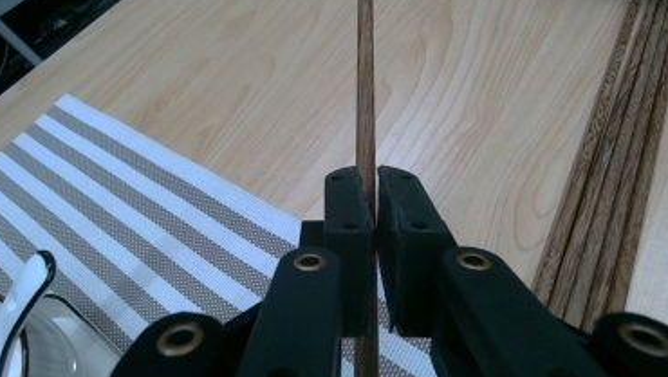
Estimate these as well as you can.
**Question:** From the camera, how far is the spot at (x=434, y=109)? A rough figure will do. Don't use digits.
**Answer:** Twenty-six centimetres.

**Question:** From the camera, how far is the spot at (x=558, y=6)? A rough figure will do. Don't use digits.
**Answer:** Twenty-eight centimetres.

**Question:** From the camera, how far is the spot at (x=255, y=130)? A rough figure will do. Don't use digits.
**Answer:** Twenty-eight centimetres.

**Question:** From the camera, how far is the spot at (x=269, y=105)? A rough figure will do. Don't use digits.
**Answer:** Twenty-nine centimetres.

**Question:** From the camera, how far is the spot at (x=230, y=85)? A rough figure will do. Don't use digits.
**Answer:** Thirty-one centimetres.

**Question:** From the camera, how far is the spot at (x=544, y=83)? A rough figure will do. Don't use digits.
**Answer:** Twenty-five centimetres.

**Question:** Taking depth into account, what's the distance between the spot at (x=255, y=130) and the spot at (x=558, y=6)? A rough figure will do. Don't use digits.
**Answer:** Twenty-four centimetres.

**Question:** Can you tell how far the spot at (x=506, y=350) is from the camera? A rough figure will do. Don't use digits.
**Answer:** Five centimetres.

